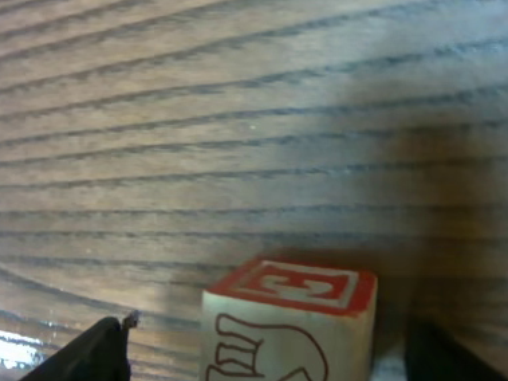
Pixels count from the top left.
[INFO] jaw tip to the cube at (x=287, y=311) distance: 0.02 m.
